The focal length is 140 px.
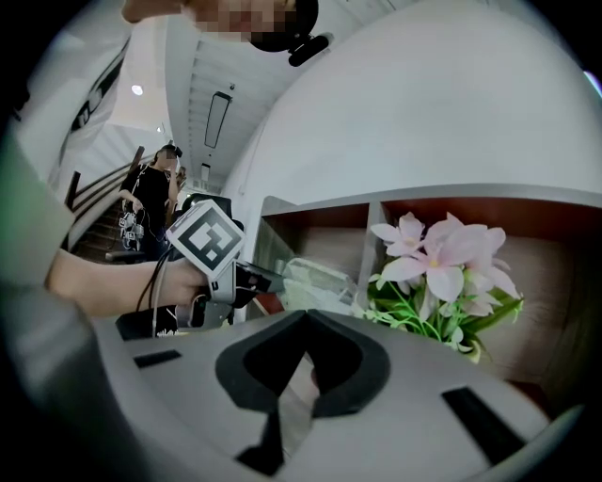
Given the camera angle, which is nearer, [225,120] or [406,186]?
[406,186]

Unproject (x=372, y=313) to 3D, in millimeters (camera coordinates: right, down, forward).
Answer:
(62, 69, 117)

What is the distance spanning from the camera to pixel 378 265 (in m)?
0.13

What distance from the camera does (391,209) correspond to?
0.445ft

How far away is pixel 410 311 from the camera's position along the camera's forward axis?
0.339 feet

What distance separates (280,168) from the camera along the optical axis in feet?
2.18

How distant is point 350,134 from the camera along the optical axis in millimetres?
344

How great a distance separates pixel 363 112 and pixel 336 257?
0.42 m

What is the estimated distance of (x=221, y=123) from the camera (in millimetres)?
1346

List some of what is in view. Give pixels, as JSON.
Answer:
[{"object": "vase", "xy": [442, 254]}, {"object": "person", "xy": [150, 193]}, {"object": "pack", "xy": [316, 276]}]

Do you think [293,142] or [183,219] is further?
[293,142]

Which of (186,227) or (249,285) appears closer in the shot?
(186,227)

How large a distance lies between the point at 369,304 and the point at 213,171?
14.862 feet

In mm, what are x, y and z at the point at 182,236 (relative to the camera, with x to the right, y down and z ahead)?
(-127, -3, 120)

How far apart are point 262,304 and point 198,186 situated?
561.3cm

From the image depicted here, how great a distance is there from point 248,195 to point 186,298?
1039 mm

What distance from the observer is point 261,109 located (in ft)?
4.82

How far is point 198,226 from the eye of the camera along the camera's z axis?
0.13 m
